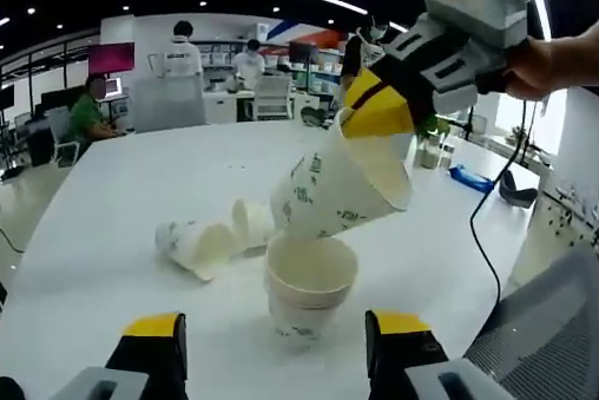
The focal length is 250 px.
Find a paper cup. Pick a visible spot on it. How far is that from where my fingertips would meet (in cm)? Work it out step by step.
Where the fingertips would meet: at (269, 296), depth ~ 12.4 cm
Paper cup: at (201, 247), depth ~ 28.0 cm
Forward = object depth - fingertip depth = 28.0 - 12.4 = 15.6 cm
Right of the fingertips ~ -8.3 cm
Down from the fingertips ~ 0.4 cm
Total distance = sqrt(forward**2 + right**2 + down**2) = sqrt(15.6**2 + (-8.3)**2 + 0.4**2) = 17.7 cm
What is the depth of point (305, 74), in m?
4.015
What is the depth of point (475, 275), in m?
0.296
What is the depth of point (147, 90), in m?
1.378
